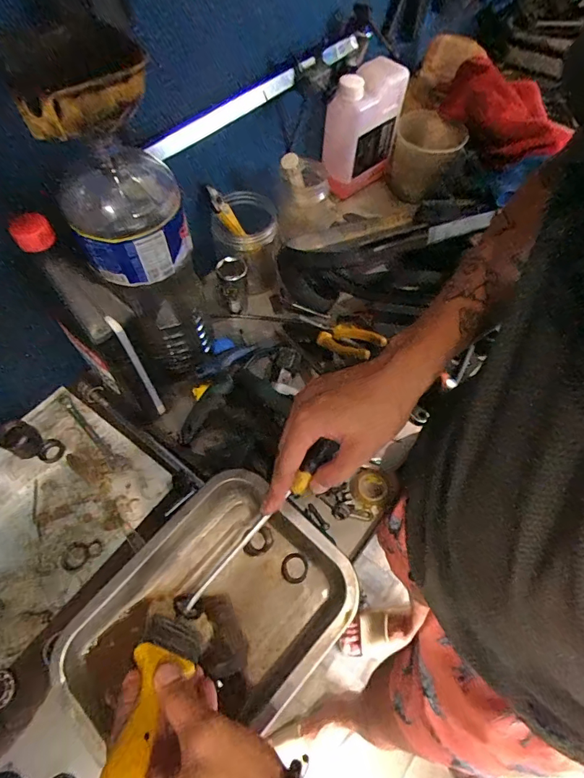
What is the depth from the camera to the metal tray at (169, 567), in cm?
40.1
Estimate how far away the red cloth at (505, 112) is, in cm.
66.8
